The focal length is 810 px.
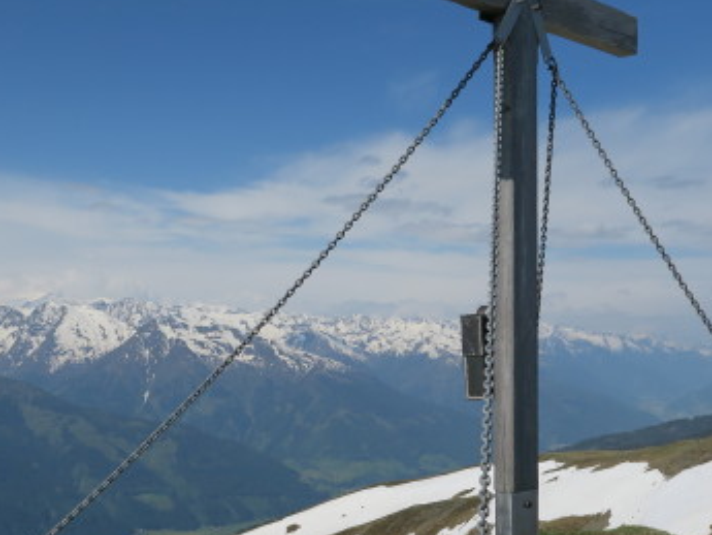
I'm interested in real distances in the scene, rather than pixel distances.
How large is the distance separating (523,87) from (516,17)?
108cm

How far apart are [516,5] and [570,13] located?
1644 millimetres

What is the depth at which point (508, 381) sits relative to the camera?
13138mm

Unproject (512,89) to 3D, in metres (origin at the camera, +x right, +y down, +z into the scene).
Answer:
(2.44, -2.80, 13.04)

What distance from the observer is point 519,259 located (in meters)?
13.0

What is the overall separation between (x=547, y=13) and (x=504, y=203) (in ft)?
11.2

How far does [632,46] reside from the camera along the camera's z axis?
1525 cm

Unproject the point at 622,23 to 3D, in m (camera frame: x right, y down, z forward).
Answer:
(4.75, -4.38, 15.07)

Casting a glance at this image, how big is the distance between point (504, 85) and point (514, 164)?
123 cm

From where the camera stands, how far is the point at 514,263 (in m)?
13.0

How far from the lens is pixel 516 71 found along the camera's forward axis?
1308 centimetres

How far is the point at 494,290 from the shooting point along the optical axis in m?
13.0

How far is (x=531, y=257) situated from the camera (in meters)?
13.1

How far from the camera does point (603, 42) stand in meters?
14.8

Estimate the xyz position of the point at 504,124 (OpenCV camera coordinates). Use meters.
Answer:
(2.32, -2.26, 13.07)

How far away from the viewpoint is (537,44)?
1340 cm
